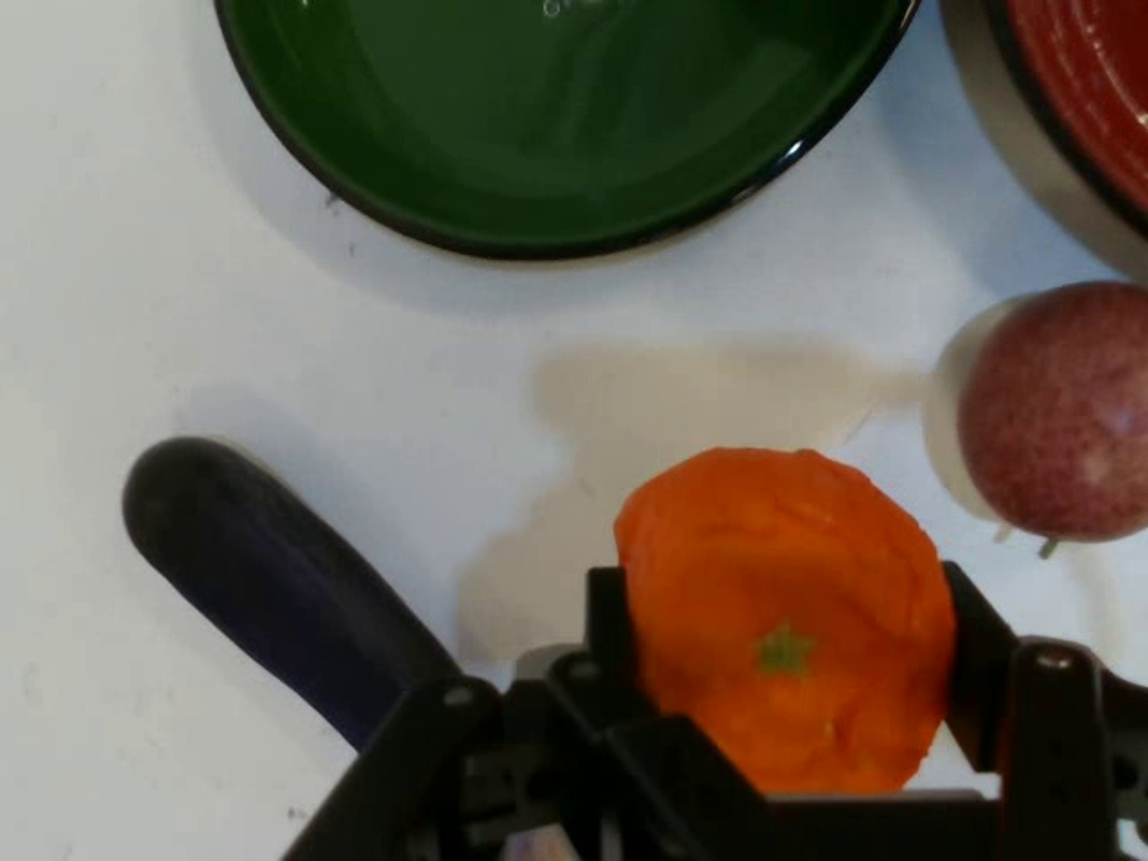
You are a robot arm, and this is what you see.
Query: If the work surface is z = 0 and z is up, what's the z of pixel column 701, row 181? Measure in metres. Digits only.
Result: 0.026
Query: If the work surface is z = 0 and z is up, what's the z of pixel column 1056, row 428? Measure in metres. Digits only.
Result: 0.058
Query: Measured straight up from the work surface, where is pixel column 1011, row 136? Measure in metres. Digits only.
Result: 0.000
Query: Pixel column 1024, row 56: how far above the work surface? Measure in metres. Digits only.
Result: 0.064
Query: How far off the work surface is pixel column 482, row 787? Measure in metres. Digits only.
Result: 0.214
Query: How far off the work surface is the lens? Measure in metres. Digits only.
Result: 0.336
